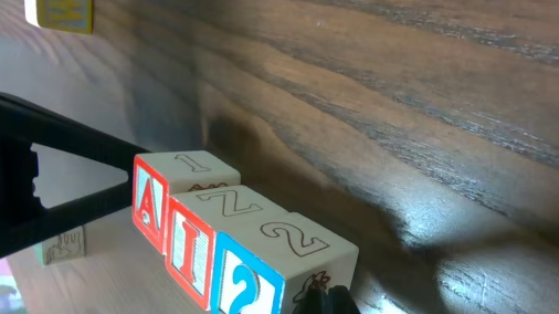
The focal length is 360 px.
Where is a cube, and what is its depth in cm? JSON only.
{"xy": [207, 211], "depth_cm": 11.2}
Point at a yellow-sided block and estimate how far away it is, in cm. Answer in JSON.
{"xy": [56, 4], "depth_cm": 22.1}
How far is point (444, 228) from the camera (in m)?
0.089
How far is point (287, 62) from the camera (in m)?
0.119
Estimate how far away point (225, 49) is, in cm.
14.1
